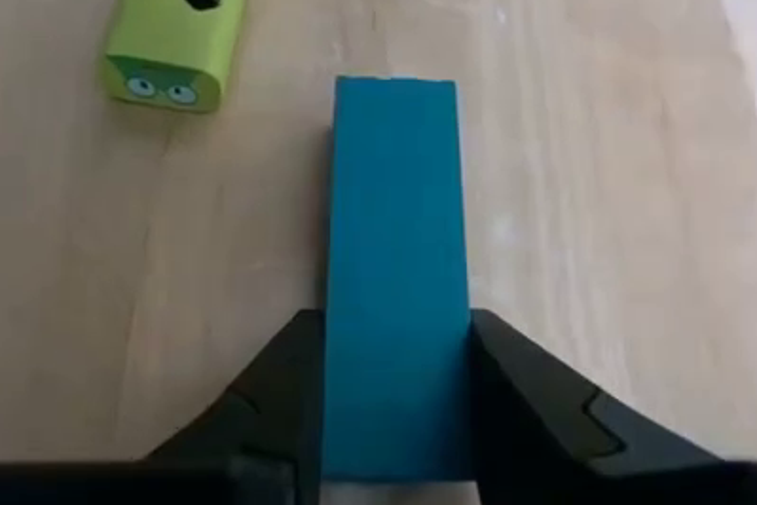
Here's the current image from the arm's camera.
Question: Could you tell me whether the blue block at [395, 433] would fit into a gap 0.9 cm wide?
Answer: No

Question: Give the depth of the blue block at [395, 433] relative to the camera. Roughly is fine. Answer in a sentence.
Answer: From the lens, the blue block at [395, 433] is about 8 cm away.

